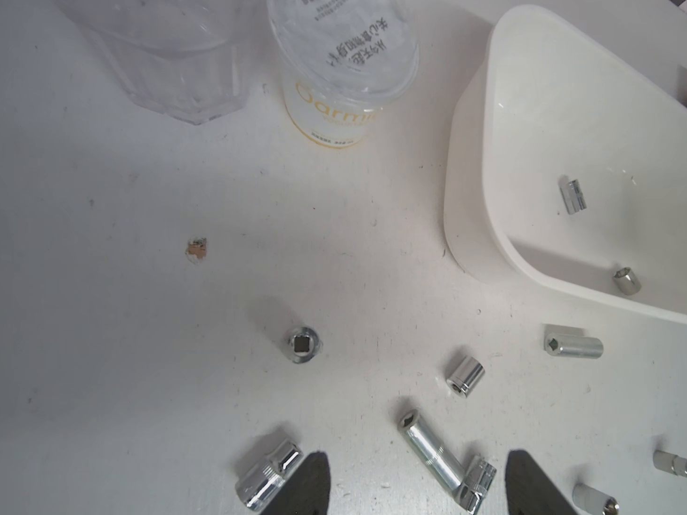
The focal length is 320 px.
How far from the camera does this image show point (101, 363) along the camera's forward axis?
162 millimetres

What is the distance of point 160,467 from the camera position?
6.25 inches

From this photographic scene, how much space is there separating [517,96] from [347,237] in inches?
7.18

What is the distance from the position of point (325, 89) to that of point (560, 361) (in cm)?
24.4

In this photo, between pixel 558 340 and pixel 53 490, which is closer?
pixel 53 490

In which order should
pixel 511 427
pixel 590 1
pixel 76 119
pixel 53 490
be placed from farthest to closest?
pixel 590 1 > pixel 511 427 > pixel 76 119 > pixel 53 490

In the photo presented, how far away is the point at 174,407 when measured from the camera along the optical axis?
0.16 meters

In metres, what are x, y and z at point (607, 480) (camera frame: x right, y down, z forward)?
(0.209, 0.166, 0.213)

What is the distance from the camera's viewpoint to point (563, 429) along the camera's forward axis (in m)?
0.21

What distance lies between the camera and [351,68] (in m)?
0.16

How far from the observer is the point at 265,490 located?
0.533ft

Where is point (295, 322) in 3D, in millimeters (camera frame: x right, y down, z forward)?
(-25, 35, 184)

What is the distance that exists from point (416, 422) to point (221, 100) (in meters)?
0.20

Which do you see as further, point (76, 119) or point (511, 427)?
point (511, 427)

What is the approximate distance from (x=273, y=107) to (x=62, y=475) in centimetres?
19.6

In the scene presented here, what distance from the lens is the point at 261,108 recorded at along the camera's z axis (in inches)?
8.00

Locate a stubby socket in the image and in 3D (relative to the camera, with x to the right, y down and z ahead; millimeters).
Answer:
(269, 471), at (-37, 103, 165)

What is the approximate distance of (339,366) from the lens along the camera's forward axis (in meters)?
0.18
